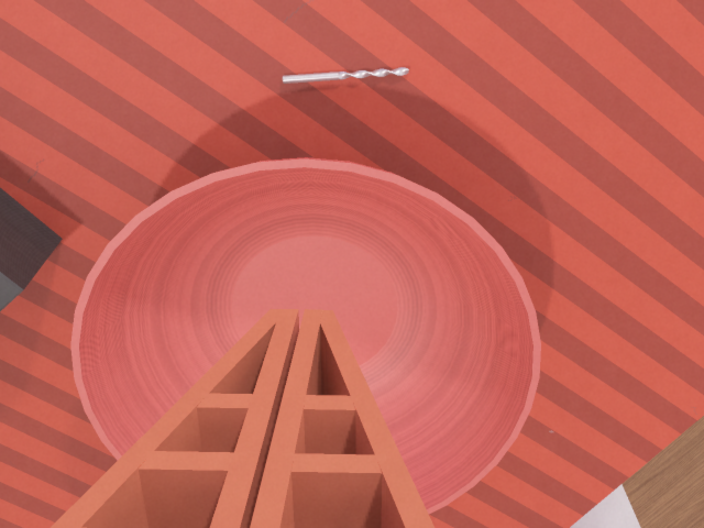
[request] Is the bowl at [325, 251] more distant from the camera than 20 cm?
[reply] yes
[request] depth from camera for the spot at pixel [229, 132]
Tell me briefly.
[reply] Around 29.9 cm.
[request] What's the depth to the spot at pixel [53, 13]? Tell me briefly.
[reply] Approximately 27.8 cm.
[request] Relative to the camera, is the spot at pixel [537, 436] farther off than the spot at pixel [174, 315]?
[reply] yes
